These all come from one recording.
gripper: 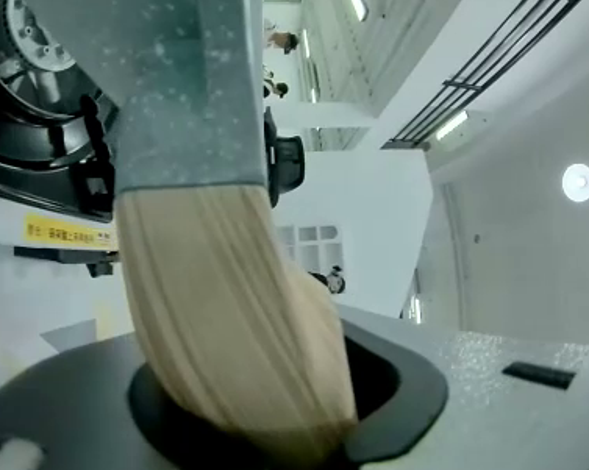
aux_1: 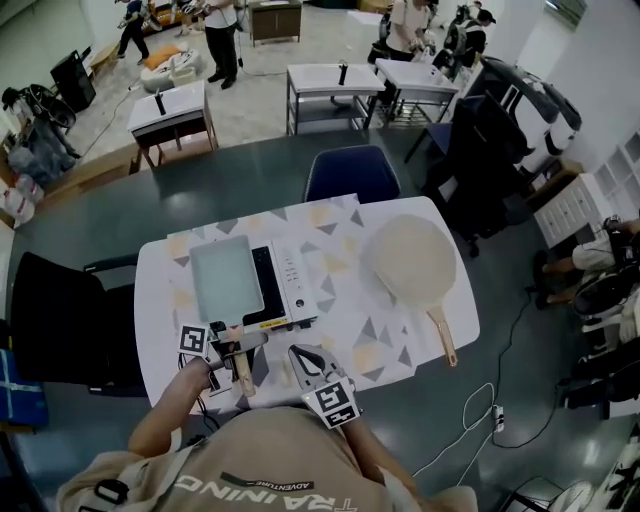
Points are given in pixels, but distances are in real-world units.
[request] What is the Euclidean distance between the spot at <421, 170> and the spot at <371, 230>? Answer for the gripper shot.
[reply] 1.47m
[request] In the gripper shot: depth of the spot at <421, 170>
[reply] 3.71m
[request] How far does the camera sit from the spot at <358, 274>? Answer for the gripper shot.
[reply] 3.40m
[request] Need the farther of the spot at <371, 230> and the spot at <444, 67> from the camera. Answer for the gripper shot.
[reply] the spot at <371, 230>
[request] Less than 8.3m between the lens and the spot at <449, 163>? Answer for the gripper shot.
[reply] yes
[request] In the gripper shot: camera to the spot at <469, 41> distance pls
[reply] 1.29m
